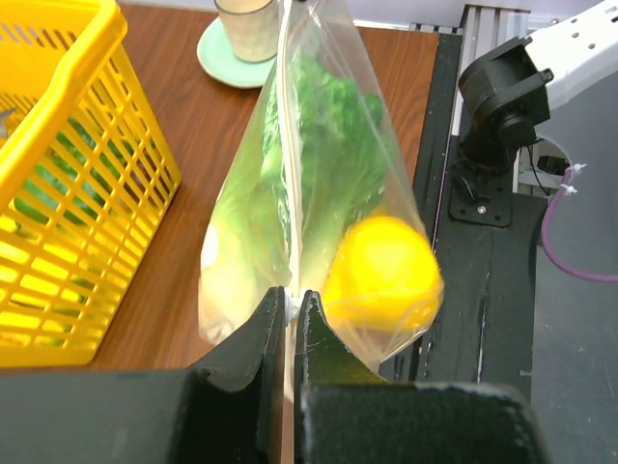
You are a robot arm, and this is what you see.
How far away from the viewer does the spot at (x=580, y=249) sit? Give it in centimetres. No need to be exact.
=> Around 42 centimetres
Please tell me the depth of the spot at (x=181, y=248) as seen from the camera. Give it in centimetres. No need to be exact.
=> Around 47 centimetres
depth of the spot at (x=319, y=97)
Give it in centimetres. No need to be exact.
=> Around 18 centimetres
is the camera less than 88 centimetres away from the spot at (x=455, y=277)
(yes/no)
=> Yes
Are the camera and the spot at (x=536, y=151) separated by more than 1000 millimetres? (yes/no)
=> No
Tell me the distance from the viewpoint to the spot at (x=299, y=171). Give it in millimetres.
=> Around 159 millimetres
